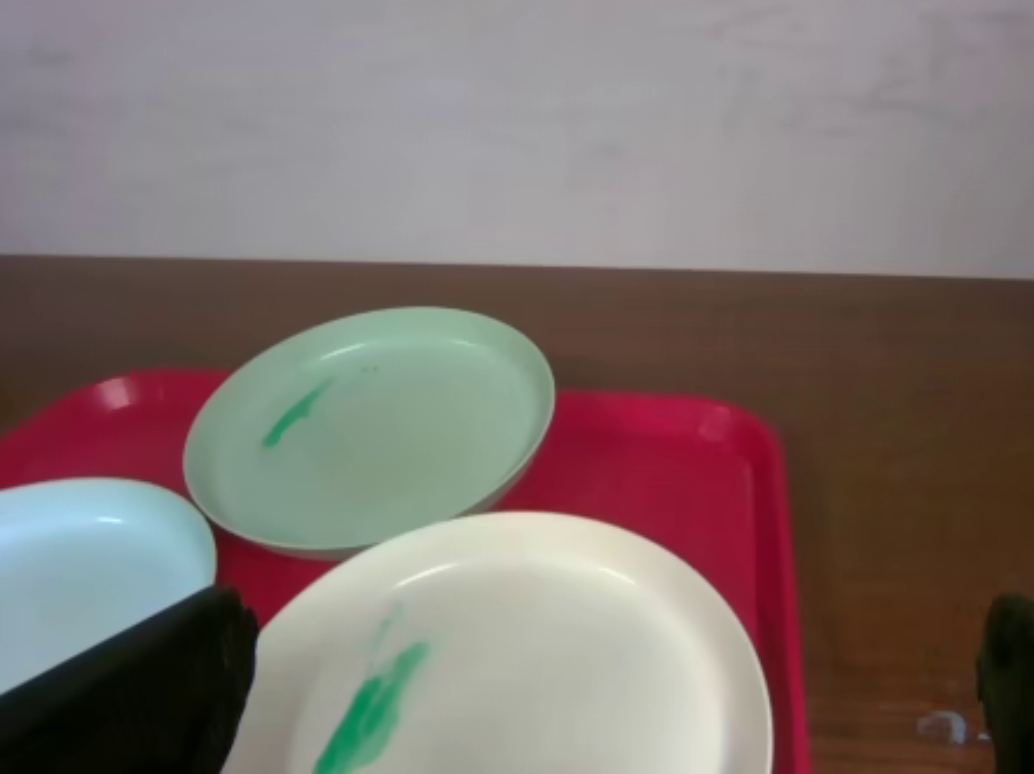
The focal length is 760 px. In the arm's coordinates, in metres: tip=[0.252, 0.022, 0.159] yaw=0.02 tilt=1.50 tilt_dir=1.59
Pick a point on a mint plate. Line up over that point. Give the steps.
Mint plate: at (375, 422)
Where the gripper would land: below the picture
Offset right in the picture ≈ -0.136 m
Offset up in the picture ≈ 0.282 m
Picture right, in the arm's axes = (cos(yaw), sin(yaw)) = (cos(0.02), sin(0.02)) = (1.000, 0.020)
Picture up, in the arm's axes = (-sin(yaw), cos(yaw)) = (-0.020, 1.000)
Move = offset right × picture right + offset up × picture up = -0.136 × (1.000, 0.020) + 0.282 × (-0.020, 1.000) = (-0.142, 0.279) m
Target = tip + move = (0.252, 0.022) + (-0.142, 0.279) = (0.110, 0.301) m
Distance to move = √((-0.142)² + 0.279²) = 0.313 m
Already lined up (within 0.02 m)? 0.313 ≥ 0.02, so no
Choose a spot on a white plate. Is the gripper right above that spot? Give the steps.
White plate: at (525, 632)
Where the gripper would land: below the picture
Offset right in the picture ≈ -0.040 m
Offset up in the picture ≈ 0.144 m
Picture right, in the arm's axes = (cos(yaw), sin(yaw)) = (cos(0.02), sin(0.02)) = (1.000, 0.020)
Picture up, in the arm's axes = (-sin(yaw), cos(yaw)) = (-0.020, 1.000)
Move = offset right × picture right + offset up × picture up = -0.040 × (1.000, 0.020) + 0.144 × (-0.020, 1.000) = (-0.043, 0.143) m
Target = tip + move = (0.252, 0.022) + (-0.043, 0.143) = (0.209, 0.165) m
Distance to move = √((-0.043)² + 0.143²) = 0.149 m
Lined up (within 0.02 m)? 0.149 ≥ 0.02, so no
